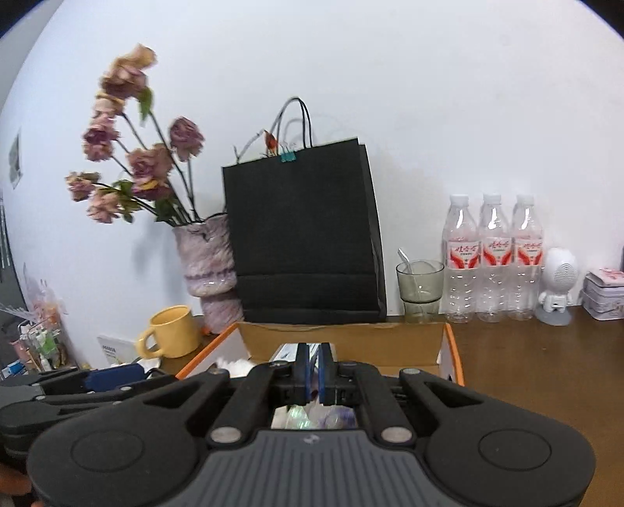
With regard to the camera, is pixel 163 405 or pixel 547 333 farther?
pixel 547 333

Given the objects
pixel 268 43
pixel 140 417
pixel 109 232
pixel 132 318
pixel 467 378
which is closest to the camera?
pixel 140 417

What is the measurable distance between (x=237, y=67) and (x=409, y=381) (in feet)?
2.147

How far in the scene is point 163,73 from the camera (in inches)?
20.71

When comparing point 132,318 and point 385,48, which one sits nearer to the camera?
point 385,48

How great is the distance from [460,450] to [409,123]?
1.686ft

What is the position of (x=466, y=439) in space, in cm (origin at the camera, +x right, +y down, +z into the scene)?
(3.3, 3.4, 4.9)

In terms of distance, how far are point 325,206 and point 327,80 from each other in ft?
0.854

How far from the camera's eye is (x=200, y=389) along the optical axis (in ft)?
0.249

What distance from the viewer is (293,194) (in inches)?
17.29

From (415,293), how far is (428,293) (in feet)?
0.075

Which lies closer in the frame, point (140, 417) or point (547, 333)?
point (140, 417)

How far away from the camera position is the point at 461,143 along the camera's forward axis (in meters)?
0.415

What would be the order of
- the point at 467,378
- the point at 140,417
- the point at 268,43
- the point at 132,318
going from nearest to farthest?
the point at 140,417
the point at 467,378
the point at 268,43
the point at 132,318

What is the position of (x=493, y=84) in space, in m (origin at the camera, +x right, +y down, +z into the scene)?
(0.318, -0.347, 0.347)

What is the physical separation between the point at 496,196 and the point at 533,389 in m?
0.306

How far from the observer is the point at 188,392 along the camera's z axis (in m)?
0.076

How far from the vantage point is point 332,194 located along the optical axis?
41.2cm

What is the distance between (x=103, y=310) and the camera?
0.948 meters

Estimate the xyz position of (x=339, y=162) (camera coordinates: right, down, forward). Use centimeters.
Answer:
(3.8, -17.0, 39.0)

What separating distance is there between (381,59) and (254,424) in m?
0.562

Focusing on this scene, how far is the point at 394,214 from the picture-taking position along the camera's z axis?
503 millimetres

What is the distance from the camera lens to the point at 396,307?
0.557 m
